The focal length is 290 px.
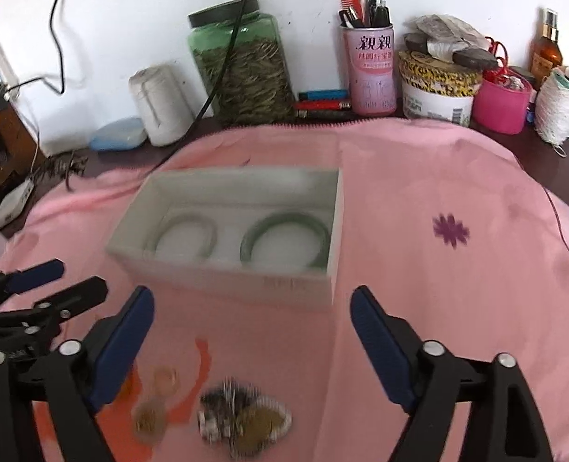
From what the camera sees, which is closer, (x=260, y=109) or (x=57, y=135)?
(x=260, y=109)

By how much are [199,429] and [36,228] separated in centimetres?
37.9

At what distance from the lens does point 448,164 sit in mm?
251

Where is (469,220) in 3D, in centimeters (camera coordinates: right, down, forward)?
(16.0, -0.7, 20.9)

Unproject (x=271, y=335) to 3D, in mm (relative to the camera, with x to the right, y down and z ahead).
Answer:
(-8, 71, 184)

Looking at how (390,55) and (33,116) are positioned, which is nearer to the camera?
(390,55)

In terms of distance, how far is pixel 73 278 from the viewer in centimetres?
24.5

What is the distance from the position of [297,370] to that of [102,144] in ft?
1.627

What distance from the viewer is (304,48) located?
324 mm

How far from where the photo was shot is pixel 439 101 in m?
0.260

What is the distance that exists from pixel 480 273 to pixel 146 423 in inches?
10.33

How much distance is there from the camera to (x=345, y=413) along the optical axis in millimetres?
142

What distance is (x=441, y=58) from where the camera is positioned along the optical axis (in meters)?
0.237

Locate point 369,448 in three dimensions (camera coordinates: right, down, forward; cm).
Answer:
(5.3, 12.5, 12.4)

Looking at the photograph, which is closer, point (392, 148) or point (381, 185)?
point (381, 185)

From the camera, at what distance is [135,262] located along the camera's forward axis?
203 millimetres

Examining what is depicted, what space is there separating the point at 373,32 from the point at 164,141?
1.051ft

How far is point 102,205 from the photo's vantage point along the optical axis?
12.46 inches

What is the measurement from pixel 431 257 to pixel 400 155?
123mm

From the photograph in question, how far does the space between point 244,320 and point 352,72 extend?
0.291 m

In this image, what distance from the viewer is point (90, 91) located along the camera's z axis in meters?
0.389

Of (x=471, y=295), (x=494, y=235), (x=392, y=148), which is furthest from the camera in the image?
(x=392, y=148)

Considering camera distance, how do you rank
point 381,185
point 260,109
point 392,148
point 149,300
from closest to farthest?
point 149,300 → point 381,185 → point 392,148 → point 260,109
